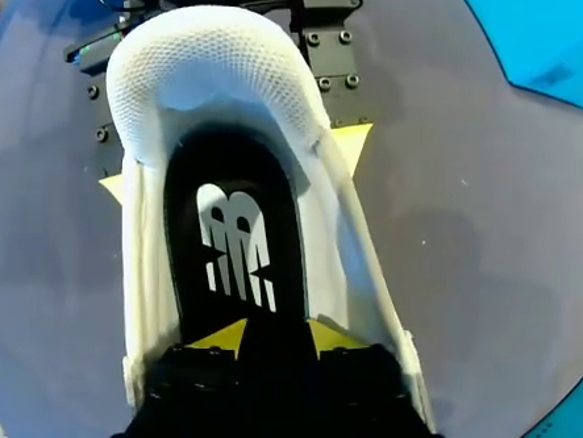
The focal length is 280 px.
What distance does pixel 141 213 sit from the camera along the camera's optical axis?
0.07 metres

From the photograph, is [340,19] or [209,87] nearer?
[209,87]

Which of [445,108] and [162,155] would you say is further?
[445,108]

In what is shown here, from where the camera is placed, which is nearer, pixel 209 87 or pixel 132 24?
pixel 209 87

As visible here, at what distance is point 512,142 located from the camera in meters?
0.18

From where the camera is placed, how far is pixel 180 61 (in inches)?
1.80

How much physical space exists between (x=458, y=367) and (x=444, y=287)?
0.07 meters

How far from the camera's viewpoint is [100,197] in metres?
0.15

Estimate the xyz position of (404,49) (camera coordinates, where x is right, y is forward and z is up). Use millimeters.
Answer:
(89, 173, 131)

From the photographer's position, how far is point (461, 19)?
0.18 meters

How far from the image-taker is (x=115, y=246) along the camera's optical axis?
0.15 metres

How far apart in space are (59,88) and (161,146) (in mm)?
193

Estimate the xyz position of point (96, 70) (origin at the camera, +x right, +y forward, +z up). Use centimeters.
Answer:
(-8.3, 8.5, 6.5)

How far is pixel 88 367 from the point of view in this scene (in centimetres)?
14.0

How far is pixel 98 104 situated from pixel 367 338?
0.469ft

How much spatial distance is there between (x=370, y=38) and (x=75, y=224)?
0.25 meters

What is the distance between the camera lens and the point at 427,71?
0.568 ft

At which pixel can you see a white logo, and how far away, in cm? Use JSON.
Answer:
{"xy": [234, 233], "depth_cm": 11.3}
